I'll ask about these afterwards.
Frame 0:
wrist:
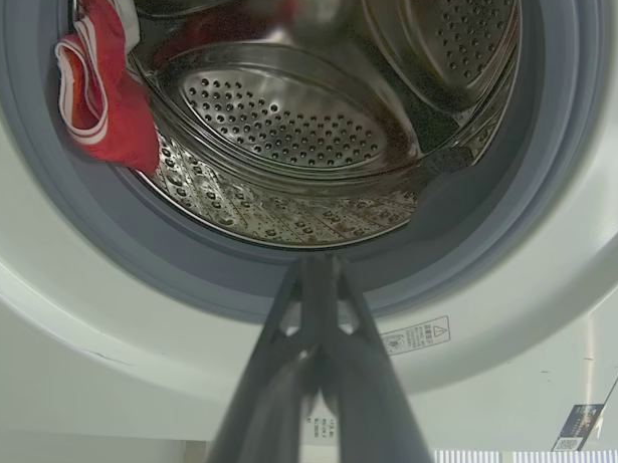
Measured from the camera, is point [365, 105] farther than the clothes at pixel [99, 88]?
Yes
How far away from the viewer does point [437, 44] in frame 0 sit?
61.7 cm, roughly.
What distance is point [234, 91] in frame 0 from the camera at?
69.0 cm.
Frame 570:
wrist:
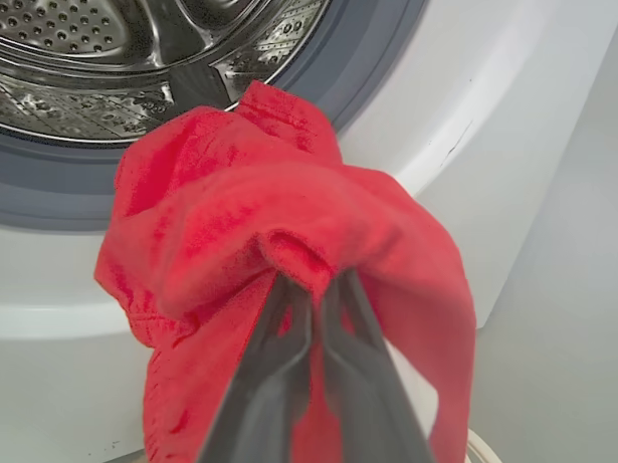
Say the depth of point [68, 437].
Maybe 43.8 cm.
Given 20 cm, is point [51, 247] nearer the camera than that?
No
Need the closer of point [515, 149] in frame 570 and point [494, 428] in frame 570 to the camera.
Point [515, 149] in frame 570 sits closer.
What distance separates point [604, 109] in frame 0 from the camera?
Around 27.4 cm.
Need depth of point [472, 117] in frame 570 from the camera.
About 33.6 cm.
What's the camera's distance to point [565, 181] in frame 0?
Depth: 30.0 cm.
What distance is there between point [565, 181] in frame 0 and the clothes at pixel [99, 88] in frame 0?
It's about 31.0 cm.
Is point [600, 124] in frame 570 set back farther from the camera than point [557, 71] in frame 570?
Yes
